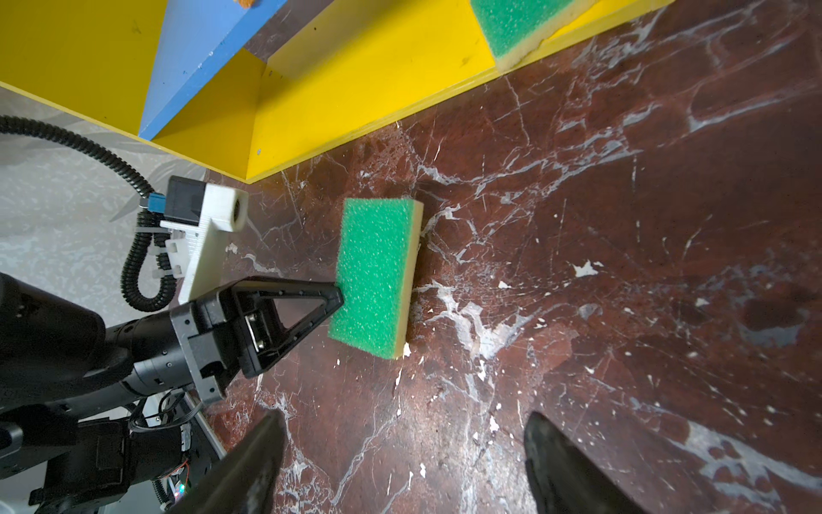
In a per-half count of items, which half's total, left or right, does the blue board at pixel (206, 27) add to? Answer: left
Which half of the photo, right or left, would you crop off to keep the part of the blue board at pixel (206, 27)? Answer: right
